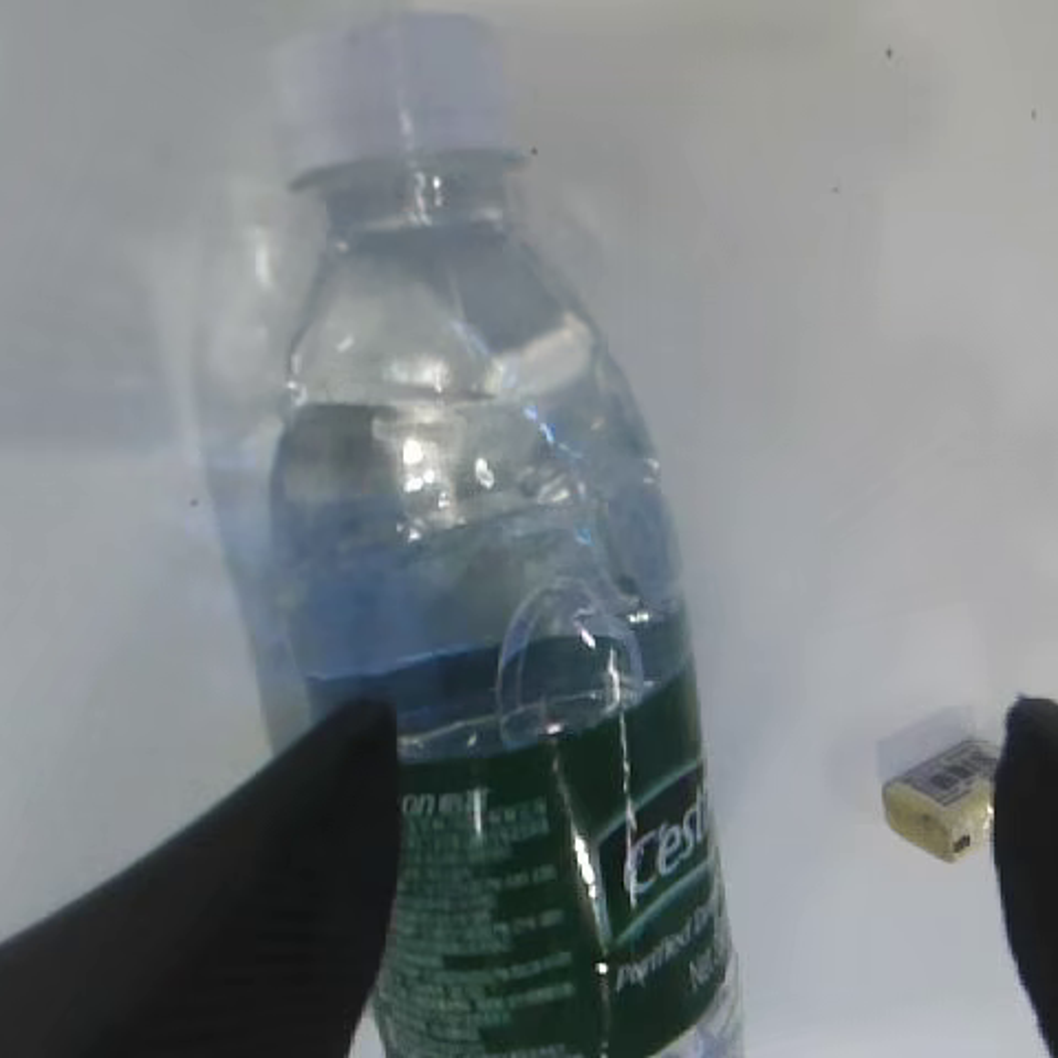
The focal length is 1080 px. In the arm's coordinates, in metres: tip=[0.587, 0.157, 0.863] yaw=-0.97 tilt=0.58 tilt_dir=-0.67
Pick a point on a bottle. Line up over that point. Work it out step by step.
Bottle: at (474, 563)
Going straight down, the gripper lands at: (564, 679)
Gap right in the image ≈ -0.010 m
Gap up in the image ≈ 0.016 m
Image right, in the arm's axes = (cos(yaw), sin(yaw)) = (cos(-0.97), sin(-0.97)) = (0.565, -0.825)
Image up, in the arm's axes = (-sin(yaw), cos(yaw)) = (0.825, 0.565)
Move = gap right * image right + gap up * image up = -0.010 * (0.565, -0.825) + 0.016 * (0.825, 0.565) = (0.008, 0.017) m
Target = tip + move = (0.587, 0.157) + (0.008, 0.017) = (0.595, 0.174) m
Distance to move = sqrt(0.008^2 + 0.017^2) = 0.019 m
Lined up already (within 0.02 m)? 0.019 < 0.02, so yes
